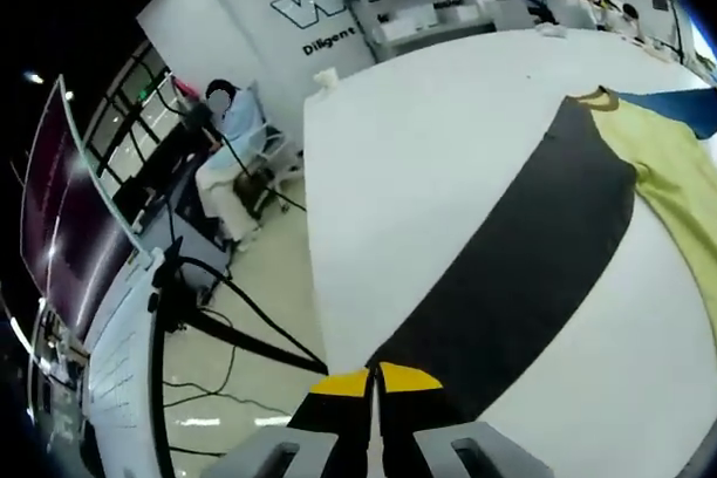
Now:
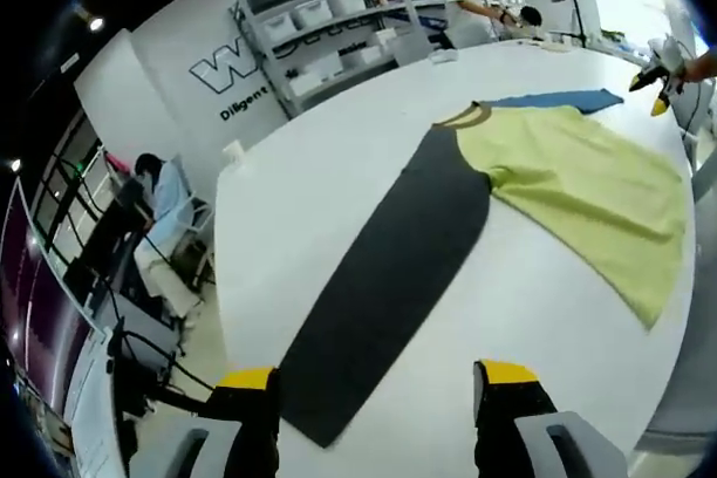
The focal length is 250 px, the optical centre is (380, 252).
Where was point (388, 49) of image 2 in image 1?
[486, 11]
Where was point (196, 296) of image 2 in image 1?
[255, 222]
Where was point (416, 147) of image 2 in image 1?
[552, 113]
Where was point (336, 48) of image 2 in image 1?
[431, 1]
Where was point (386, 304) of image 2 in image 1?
[538, 279]
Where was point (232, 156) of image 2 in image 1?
[323, 85]
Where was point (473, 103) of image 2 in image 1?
[600, 88]
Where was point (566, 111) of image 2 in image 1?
[682, 128]
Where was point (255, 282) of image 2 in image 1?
[361, 219]
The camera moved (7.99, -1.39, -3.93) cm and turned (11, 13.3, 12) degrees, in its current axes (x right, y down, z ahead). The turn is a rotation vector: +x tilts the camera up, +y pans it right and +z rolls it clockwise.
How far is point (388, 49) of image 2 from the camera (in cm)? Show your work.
Same point in image 1: (486, 11)
Lens distortion: too large to triangulate
Depth by eye: about 178.3 cm
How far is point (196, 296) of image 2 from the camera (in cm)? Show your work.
Same point in image 1: (255, 222)
Lens distortion: too large to triangulate
Depth by eye: about 154.4 cm
